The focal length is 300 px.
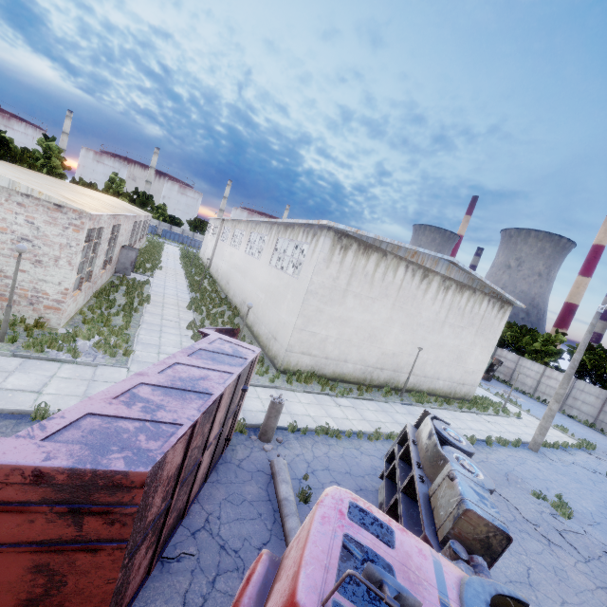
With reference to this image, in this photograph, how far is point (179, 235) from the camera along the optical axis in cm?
7512

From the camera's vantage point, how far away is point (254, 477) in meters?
8.27

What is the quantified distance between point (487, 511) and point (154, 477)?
17.3 feet

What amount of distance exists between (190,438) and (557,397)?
2045 cm

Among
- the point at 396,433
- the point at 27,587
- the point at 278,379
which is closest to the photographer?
the point at 27,587

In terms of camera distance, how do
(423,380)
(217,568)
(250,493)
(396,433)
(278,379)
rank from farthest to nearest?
(423,380)
(278,379)
(396,433)
(250,493)
(217,568)

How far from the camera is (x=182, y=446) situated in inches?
180

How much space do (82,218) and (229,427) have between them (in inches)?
403

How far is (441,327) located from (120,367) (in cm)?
1802

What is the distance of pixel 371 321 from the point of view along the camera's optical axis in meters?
17.5

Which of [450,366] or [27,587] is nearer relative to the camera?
[27,587]

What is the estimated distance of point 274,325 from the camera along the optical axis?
1788cm

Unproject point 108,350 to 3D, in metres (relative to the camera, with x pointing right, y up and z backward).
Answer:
(-7.61, -1.83, -11.85)

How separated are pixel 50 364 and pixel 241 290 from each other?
1675 centimetres

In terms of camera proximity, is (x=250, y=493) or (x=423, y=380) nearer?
(x=250, y=493)

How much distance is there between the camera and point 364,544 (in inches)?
132

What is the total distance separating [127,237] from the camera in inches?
1077

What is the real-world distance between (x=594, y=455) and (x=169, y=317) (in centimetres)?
2950

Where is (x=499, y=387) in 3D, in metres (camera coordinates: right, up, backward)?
(21.34, -9.14, -33.06)

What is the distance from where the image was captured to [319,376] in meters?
17.0

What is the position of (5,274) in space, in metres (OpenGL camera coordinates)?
(-11.36, 1.10, -11.56)

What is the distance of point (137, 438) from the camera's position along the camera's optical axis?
12.8 ft

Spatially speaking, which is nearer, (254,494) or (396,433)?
(254,494)
